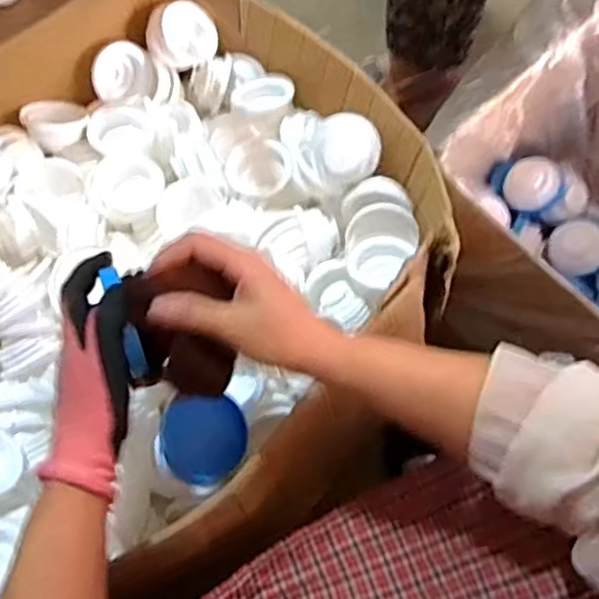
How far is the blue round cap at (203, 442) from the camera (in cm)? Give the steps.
Edge pixels: (203, 396), (203, 489)
Real size: about 8.4 cm
Apparent size = 489 - 396 = 93 px
Focal length: about 660 px
Distance = focal length * real size / apparent size = 660 * 8.4 / 93 = 59.6 cm
